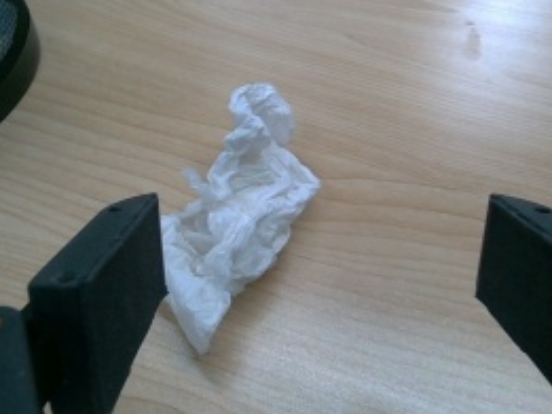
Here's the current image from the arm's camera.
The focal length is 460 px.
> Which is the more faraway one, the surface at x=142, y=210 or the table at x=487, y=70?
The table at x=487, y=70.
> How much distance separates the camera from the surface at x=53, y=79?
Approximately 9.8 inches.
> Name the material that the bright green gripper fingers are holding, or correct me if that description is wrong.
The fingers are black and hold nothing.
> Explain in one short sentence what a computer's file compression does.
It reduces the amount of storage space that a file takes up.
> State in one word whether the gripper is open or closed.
Open
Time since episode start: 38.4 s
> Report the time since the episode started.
38.4 s
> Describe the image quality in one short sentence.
The image is somewhat soft and low in resolution, with a bright glare at the upper right.
